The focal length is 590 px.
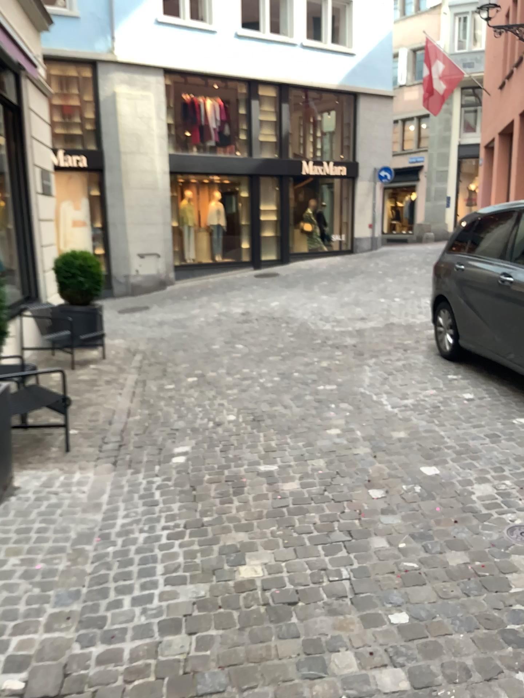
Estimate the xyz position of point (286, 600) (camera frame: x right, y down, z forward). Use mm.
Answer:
(100, 1005, 2293)

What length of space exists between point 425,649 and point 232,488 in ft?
5.10

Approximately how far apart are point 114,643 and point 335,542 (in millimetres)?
1041

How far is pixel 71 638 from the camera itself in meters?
2.18

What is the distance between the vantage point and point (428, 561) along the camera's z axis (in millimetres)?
2473

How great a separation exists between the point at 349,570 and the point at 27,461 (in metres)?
2.44

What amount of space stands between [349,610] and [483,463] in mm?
1571

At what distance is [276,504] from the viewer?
3111 millimetres

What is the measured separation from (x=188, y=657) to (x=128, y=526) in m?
1.05

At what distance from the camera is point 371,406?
15.1 ft

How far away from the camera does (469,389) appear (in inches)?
189

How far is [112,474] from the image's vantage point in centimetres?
368

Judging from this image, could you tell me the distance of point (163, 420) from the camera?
4656 millimetres

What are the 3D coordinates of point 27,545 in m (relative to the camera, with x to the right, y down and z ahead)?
(-1.13, 0.99, 2.85)

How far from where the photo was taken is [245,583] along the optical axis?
2.42 m

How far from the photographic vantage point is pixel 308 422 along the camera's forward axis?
4363 millimetres

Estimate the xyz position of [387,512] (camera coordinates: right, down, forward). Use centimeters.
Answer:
(63, 85, 292)
